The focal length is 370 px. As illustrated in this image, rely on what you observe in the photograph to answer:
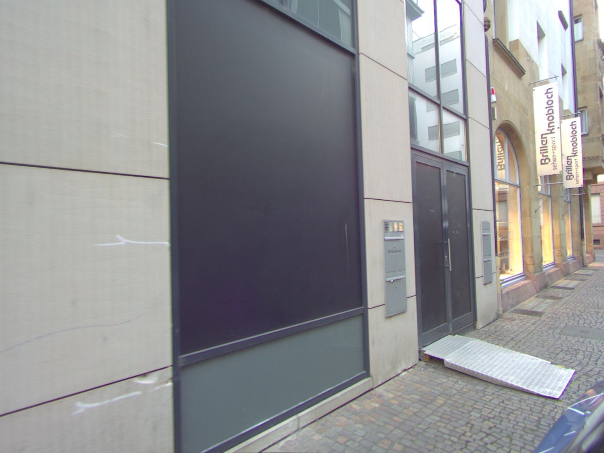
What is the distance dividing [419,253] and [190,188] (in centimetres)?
302

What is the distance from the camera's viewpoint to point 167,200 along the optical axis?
2.07 metres

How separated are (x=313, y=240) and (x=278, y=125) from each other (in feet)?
3.04

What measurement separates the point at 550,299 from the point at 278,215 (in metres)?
7.82

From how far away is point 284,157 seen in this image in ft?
9.20

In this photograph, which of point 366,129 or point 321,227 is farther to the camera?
point 366,129

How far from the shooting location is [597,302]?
25.6 ft

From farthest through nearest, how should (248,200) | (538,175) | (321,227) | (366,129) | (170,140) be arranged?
(538,175) > (366,129) > (321,227) > (248,200) > (170,140)

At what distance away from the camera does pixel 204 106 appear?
2.28 metres

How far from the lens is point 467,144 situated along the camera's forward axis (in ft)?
19.0

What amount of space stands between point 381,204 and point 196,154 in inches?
81.6

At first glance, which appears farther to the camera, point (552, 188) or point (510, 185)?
point (552, 188)

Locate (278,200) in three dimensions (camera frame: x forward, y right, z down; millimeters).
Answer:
(2737, -178, -187)

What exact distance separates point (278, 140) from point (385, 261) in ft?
5.64

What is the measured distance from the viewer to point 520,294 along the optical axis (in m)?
7.96

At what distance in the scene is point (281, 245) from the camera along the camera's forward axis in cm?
276

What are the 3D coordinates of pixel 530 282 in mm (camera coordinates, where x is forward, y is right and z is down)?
(8708, 5068, 1204)

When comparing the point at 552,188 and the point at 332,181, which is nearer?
the point at 332,181

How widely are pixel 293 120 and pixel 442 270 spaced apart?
2891 millimetres

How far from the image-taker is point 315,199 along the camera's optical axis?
3078mm

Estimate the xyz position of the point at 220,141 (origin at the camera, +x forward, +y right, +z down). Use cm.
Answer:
(236, -52, -52)

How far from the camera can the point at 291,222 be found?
284 centimetres

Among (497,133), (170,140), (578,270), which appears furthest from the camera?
(578,270)
